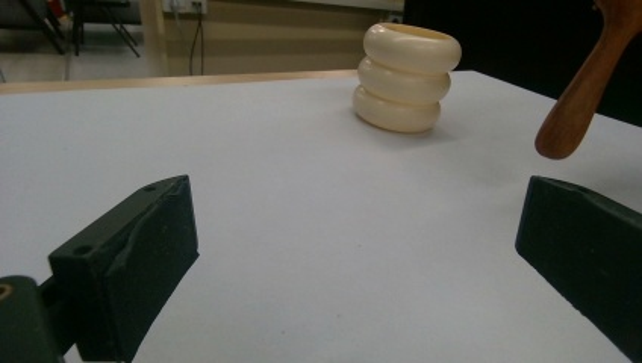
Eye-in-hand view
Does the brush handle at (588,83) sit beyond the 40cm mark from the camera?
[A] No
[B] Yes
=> [A] No
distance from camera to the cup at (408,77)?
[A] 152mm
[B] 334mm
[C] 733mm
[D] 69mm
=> [B] 334mm
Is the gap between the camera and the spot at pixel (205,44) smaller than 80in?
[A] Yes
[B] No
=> [A] Yes
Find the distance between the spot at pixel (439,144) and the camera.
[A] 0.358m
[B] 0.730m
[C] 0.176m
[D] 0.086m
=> [A] 0.358m
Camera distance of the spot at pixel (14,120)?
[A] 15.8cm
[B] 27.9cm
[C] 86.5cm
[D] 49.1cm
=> [B] 27.9cm
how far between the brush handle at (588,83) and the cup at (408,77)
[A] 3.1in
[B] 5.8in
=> [B] 5.8in
